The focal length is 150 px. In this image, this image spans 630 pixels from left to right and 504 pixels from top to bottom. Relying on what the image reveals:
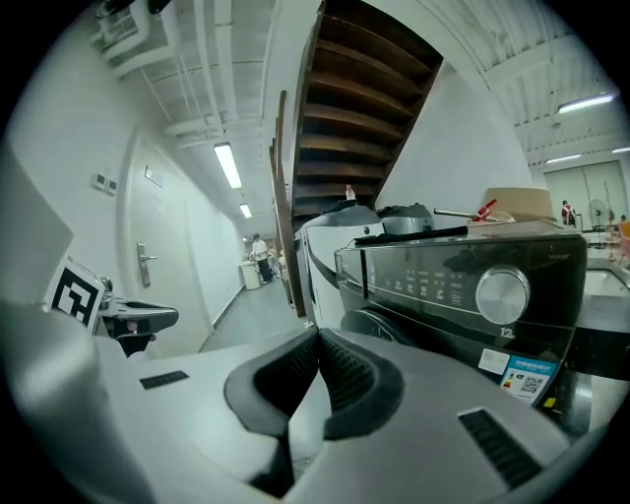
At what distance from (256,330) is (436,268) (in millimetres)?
2110

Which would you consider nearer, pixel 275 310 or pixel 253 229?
pixel 275 310

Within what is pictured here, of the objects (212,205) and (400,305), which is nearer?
(400,305)

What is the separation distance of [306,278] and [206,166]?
9.321 feet

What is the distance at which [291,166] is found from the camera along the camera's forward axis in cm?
138.5

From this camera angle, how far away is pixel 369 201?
2167 mm

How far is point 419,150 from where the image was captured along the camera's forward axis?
1.293 metres

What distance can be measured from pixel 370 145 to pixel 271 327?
8.519 ft

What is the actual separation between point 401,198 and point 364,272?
5.986ft

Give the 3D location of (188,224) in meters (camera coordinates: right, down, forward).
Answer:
(-1.762, -0.416, 1.641)

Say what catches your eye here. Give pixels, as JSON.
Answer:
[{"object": "silver dial", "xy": [502, 293]}]

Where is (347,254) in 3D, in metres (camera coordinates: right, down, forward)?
(0.094, -0.002, 0.452)

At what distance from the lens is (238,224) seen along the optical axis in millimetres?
4310

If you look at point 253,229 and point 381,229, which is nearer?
point 381,229

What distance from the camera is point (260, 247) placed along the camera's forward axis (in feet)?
14.296

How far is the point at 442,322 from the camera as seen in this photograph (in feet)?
0.603

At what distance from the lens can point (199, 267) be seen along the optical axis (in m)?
1.830

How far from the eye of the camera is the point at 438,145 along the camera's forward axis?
1087mm
